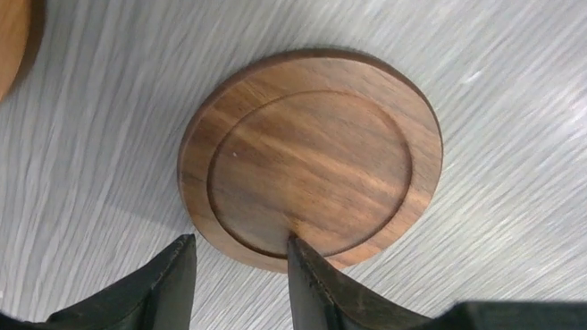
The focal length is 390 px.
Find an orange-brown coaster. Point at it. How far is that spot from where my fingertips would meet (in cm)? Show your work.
Where the fingertips would meet: at (239, 243), depth ≈ 14.9 cm
Orange-brown coaster: at (311, 152), depth ≈ 12.2 cm
Ahead = object depth - fingertip depth = 12.2 - 14.9 = -2.7 cm
Right of the fingertips ≈ 2.3 cm
Down from the fingertips ≈ -3.2 cm
Distance = √(ahead² + right² + down²) = √((-2.7)² + 2.3² + (-3.2)²) = 4.8 cm
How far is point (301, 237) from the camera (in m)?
0.142
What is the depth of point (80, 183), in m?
0.140
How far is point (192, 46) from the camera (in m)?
0.111
